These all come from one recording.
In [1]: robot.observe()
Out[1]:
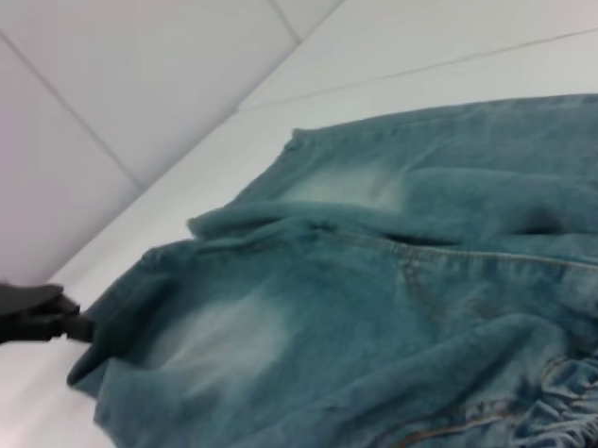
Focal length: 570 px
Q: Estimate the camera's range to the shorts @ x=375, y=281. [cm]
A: Estimated at 36cm.
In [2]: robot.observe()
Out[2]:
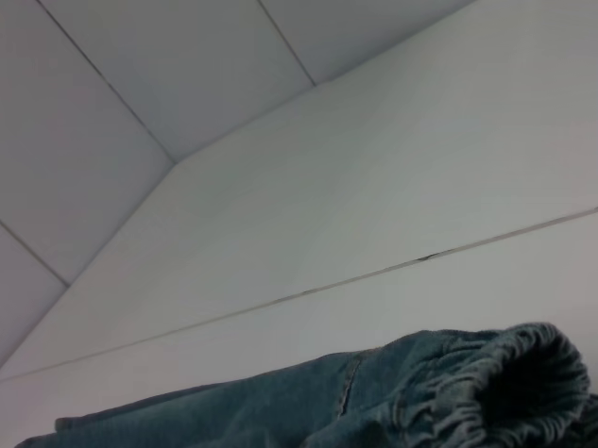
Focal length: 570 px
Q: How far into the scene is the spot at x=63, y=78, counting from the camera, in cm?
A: The camera is 104cm from the spot at x=63, y=78.
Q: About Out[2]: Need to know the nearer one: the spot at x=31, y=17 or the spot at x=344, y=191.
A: The spot at x=344, y=191.
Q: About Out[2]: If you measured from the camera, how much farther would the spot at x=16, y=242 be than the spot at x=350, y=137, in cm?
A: It's 20cm deeper.
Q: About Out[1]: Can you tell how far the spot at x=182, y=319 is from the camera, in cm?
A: Estimated at 49cm.
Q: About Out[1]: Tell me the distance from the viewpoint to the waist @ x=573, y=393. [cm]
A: The depth is 23cm.
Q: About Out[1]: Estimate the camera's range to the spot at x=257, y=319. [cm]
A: Around 42cm.
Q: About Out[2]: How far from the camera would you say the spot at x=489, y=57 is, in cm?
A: It's about 65cm away.
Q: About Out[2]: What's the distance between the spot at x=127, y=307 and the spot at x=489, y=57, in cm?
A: They're about 53cm apart.
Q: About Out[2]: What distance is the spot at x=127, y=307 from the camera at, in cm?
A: Maybe 72cm.
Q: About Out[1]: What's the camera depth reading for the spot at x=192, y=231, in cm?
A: Approximately 60cm.
